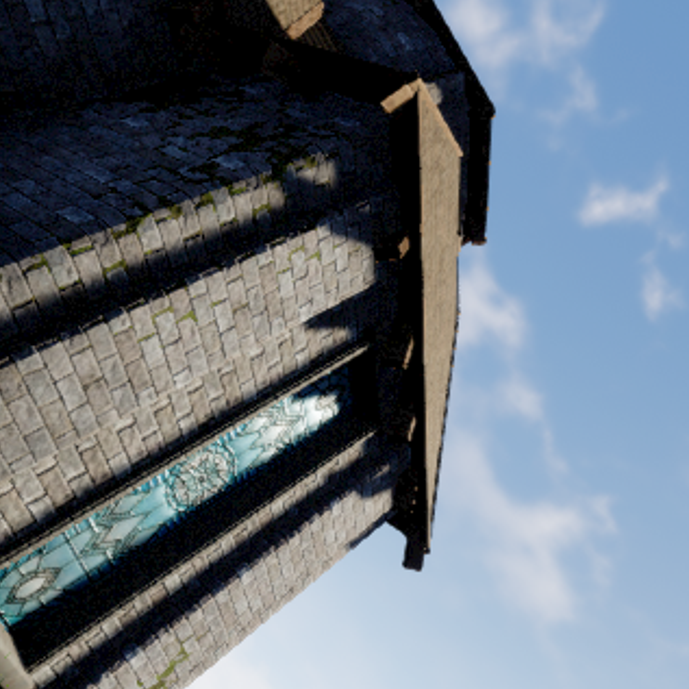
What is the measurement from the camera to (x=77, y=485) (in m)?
6.75

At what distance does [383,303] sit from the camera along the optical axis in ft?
28.8

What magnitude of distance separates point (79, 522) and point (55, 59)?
491 cm

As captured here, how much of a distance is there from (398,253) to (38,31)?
14.0 feet

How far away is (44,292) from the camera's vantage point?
5931mm

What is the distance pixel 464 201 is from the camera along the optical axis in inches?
608

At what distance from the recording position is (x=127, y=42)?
8.87 meters

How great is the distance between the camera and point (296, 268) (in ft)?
24.0

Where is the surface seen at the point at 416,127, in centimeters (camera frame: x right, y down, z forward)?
(76, -210, 728)

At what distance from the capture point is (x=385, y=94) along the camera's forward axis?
6765 millimetres

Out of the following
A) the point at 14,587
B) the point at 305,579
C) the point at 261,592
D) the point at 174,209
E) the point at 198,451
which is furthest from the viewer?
the point at 305,579

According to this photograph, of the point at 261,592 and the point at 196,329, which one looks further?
the point at 261,592

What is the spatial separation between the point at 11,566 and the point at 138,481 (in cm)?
132

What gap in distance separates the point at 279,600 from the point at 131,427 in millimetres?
3996

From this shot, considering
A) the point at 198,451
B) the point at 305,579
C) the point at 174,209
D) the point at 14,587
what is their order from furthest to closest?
the point at 305,579 > the point at 198,451 > the point at 14,587 > the point at 174,209

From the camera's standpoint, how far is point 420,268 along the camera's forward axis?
8140mm

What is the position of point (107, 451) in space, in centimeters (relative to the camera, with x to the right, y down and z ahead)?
(-215, 104, 684)

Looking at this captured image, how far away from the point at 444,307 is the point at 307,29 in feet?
15.4

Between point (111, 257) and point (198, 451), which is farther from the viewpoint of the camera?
point (198, 451)

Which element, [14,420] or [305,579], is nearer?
[14,420]

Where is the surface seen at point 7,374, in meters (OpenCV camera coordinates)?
(-2.48, 0.29, 5.74)

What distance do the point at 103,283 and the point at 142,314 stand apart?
1.20 ft

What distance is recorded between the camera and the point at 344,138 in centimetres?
753
